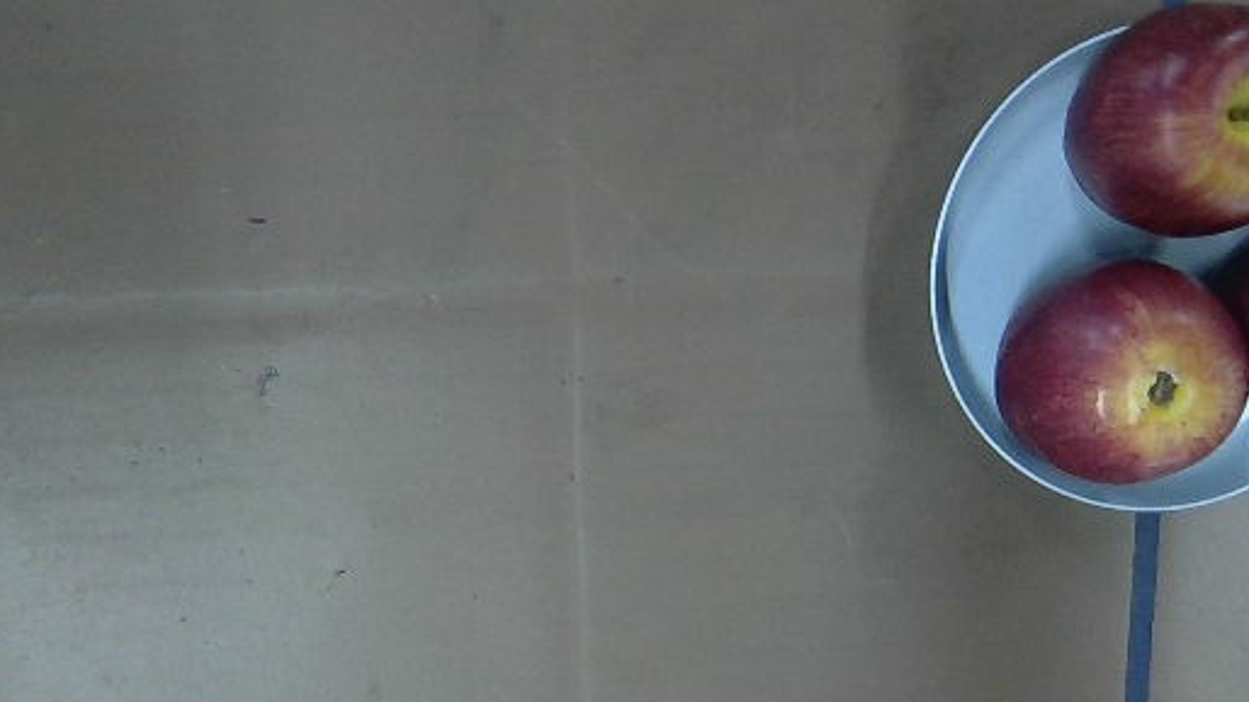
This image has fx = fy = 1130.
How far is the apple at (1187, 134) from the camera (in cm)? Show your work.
True size ≈ 7.5 cm
Edge pixels: (1187, 6), (1187, 234)
Size in the image = 234 - 6 = 228 px
Depth = focal length * true size / size in the image = 1130 * 7.5 / 228 = 37.2 cm
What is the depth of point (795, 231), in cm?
43.6
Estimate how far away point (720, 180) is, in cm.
43.2
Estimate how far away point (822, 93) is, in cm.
42.8
